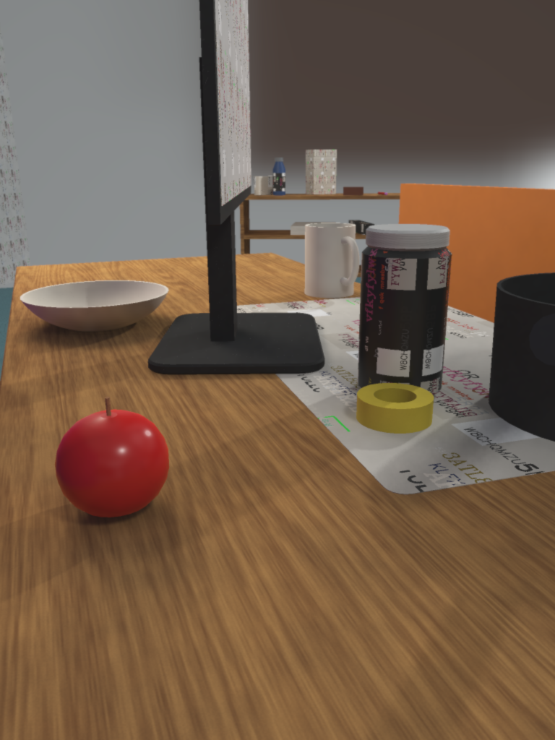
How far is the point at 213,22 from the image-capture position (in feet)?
1.210

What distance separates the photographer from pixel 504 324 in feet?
1.532

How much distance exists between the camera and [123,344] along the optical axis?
2.275 feet

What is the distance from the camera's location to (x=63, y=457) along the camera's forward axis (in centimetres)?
33.0

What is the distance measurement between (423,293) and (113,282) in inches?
19.77

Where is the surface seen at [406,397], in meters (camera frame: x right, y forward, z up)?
(0.100, 0.490, -0.021)

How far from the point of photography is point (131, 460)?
0.326m

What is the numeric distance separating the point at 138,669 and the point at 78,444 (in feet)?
0.405

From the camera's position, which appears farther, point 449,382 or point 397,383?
point 449,382

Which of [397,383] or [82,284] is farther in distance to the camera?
[82,284]

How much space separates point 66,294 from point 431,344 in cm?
52.3

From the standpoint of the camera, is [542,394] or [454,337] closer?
[542,394]

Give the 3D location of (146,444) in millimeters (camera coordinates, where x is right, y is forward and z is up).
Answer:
(-69, 334, -40)

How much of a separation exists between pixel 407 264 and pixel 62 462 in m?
0.286

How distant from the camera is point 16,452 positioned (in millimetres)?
431

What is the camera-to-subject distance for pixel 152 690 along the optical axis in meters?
0.234

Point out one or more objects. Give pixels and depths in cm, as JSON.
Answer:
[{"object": "monitor", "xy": [225, 180], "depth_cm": 44.1}]

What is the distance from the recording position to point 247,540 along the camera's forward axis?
32.8 cm
